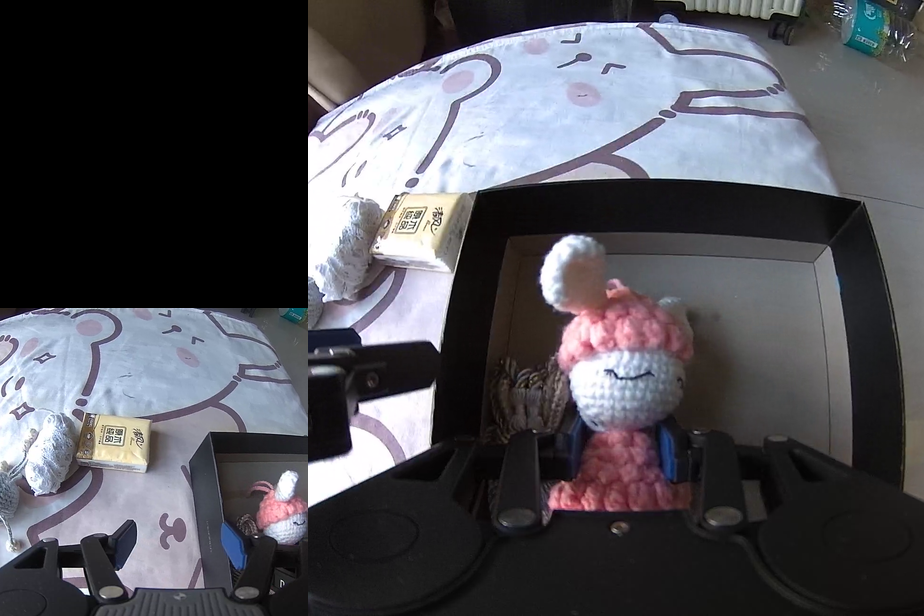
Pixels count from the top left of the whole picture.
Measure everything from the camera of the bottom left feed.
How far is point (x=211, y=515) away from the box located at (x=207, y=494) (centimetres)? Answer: 1.9 cm
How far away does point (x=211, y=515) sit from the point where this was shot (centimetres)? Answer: 19.4 cm
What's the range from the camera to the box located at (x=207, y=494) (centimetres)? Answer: 20.0 cm
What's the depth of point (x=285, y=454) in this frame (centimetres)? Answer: 25.1 cm
